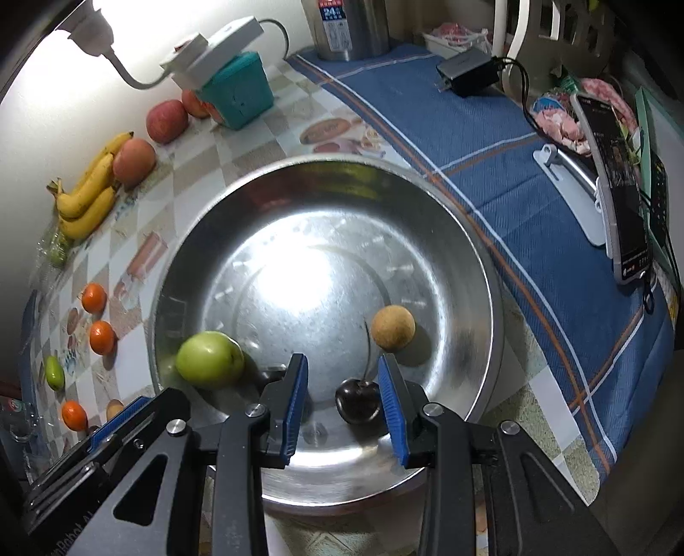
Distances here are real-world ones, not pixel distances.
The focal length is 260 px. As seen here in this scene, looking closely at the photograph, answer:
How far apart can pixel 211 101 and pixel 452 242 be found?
0.299 m

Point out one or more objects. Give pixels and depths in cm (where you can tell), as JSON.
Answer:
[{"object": "small tan fruit", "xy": [393, 328], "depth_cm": 13.9}, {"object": "green fruit", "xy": [210, 359], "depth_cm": 14.1}, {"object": "charger", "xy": [468, 72]}, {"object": "dark cherry", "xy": [357, 400], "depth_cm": 13.3}, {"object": "steel bowl", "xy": [478, 273], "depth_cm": 13.2}]

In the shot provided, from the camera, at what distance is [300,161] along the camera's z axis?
6.91 inches

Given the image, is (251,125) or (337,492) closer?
(337,492)

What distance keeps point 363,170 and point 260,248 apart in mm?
98

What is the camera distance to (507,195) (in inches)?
6.88

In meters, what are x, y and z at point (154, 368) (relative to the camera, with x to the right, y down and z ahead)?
(-0.134, 0.053, 0.148)

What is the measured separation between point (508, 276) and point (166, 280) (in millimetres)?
252

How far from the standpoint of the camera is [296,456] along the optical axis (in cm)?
14.4

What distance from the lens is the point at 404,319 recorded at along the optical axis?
141mm

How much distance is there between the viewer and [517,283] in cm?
15.3

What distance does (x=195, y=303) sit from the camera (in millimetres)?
186

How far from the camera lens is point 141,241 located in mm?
235

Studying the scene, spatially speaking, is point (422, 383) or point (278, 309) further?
point (278, 309)

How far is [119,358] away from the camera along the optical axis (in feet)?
0.647

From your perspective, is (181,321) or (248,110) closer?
(181,321)

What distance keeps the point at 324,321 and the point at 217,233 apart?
0.367 ft

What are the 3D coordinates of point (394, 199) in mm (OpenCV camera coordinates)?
(37, -65, 169)
